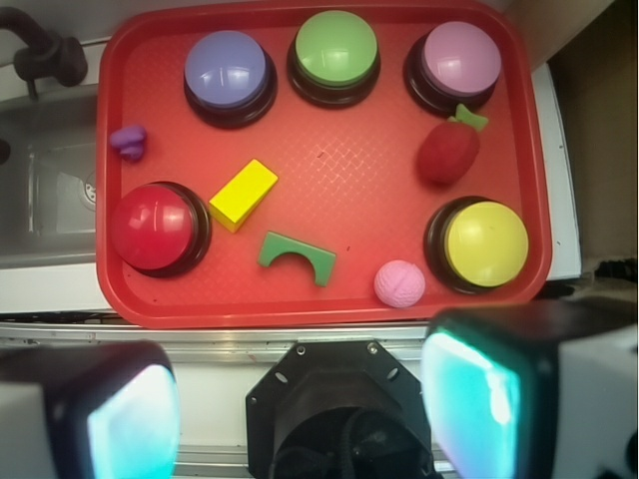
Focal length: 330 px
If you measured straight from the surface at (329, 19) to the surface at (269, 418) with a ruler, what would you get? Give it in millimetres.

Around 347 mm.

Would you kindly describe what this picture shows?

The picture shows a robot gripper's view from above of an assortment of colourful buttons, blocks and small toys.

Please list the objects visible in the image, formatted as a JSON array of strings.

["red tray", "blue-purple button", "green button", "pink-purple button", "red button", "yellow button", "yellow block", "green arch-shaped block", "pink textured ball", "red toy fruit or vegetable with a green top", "small purple object", "sink", "faucet", "gripper"]

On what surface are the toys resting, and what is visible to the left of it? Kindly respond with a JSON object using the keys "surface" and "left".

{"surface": "red tray", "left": "grey sink with a dark faucet"}

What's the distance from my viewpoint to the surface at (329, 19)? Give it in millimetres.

Around 277 mm.

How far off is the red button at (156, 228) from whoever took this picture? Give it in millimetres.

Around 269 mm.

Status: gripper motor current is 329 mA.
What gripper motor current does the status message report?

329 mA

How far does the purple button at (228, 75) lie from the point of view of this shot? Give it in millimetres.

Around 272 mm.

